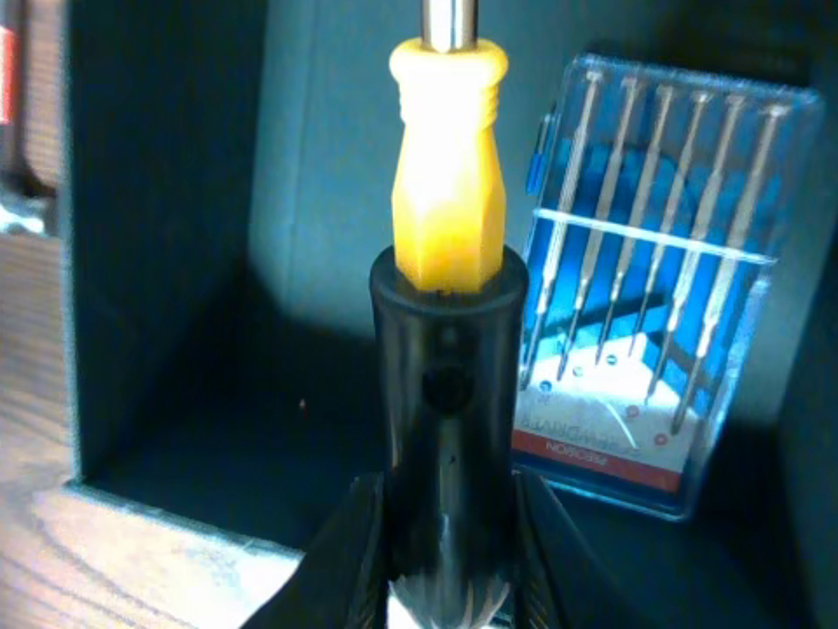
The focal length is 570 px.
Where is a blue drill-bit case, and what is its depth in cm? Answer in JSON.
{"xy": [608, 442], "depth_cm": 19.3}
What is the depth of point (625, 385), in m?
0.19
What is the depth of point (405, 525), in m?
0.08
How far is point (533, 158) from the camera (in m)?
0.18
